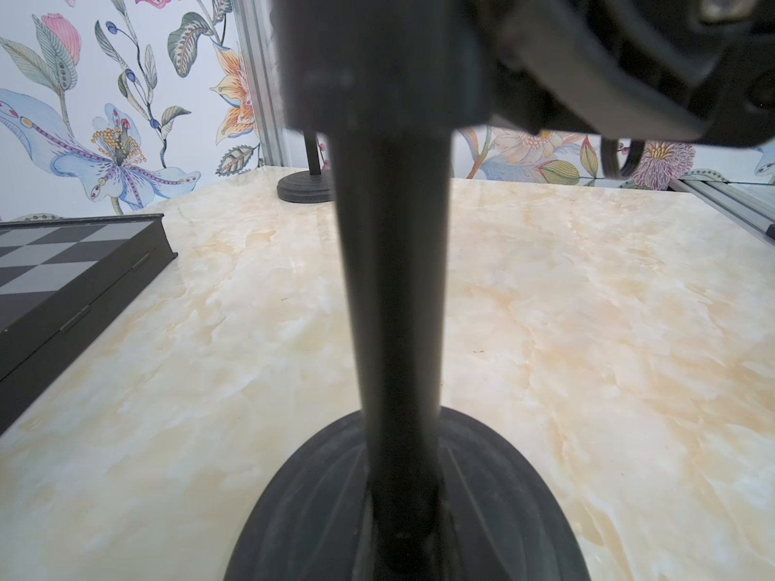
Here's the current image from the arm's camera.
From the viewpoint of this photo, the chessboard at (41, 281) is 196 mm away.
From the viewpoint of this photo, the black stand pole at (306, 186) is 448 mm away.
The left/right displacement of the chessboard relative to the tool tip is 220 mm left.
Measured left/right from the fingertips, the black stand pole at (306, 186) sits 137 mm left.
